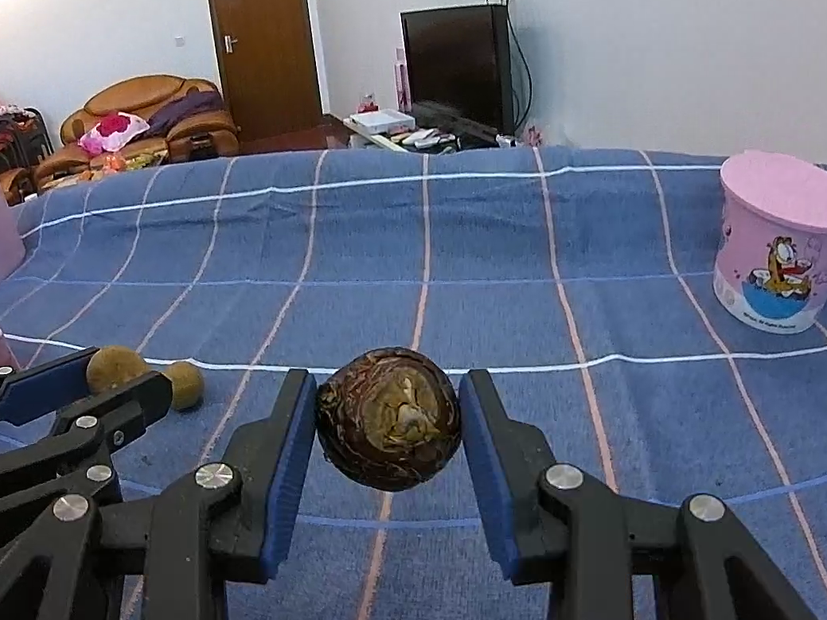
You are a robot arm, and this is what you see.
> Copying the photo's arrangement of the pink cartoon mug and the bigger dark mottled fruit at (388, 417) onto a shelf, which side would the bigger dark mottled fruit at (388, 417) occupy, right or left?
Left.
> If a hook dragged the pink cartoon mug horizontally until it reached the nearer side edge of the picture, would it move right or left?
Right.
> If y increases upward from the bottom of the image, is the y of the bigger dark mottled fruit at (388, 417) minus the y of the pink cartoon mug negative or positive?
Negative.
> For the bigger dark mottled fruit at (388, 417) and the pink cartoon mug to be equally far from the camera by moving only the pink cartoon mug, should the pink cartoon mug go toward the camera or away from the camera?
Toward the camera.
